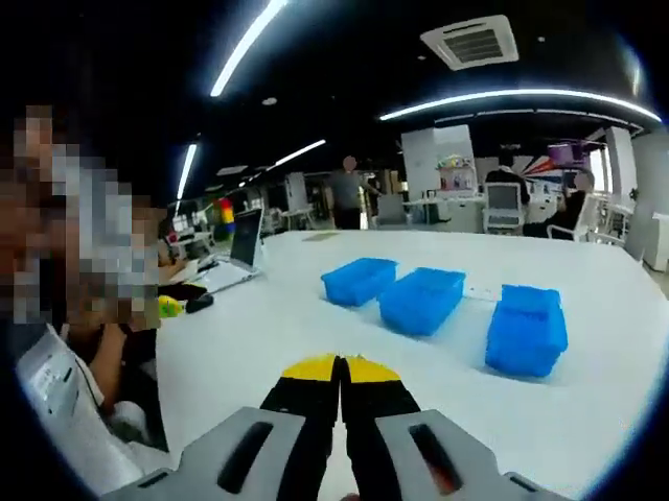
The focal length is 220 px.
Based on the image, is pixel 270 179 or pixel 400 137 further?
pixel 270 179

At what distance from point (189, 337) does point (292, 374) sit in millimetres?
485

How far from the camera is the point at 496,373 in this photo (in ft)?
0.694

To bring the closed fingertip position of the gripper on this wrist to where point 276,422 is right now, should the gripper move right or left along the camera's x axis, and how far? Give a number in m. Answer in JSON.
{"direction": "left", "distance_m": 0.030}

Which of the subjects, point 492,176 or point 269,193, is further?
point 269,193

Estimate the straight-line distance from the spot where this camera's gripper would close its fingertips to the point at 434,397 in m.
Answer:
0.183

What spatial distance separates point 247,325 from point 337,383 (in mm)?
435

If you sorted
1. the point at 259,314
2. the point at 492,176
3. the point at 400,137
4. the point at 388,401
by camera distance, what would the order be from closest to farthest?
the point at 388,401, the point at 259,314, the point at 492,176, the point at 400,137

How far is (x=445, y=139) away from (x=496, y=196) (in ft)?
6.641

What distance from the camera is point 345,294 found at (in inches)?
19.35

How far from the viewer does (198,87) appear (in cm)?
168.2

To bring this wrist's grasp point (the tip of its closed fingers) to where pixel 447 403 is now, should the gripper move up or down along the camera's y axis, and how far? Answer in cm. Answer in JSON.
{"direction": "down", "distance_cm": 12.5}

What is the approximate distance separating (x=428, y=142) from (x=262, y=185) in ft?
13.549

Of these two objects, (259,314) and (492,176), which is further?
(492,176)

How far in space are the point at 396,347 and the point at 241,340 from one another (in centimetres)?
30.0

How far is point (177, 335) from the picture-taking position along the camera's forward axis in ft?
1.369

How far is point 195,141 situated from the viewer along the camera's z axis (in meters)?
3.110

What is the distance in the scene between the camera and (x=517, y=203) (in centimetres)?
177.3

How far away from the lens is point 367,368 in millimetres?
93

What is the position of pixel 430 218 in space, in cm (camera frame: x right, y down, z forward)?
(176.1, -65.6, 402.0)

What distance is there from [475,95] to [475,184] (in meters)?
1.528

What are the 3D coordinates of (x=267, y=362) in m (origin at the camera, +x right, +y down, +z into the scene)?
(-0.121, 0.186, 0.328)

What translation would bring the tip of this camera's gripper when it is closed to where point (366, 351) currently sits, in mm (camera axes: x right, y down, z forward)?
(33, 104, 204)

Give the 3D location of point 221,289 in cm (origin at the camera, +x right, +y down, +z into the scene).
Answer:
(-42.1, 13.3, 70.7)

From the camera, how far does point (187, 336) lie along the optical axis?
0.413 m

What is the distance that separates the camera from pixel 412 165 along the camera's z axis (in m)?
4.461

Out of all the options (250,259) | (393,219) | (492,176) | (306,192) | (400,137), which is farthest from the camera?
(306,192)
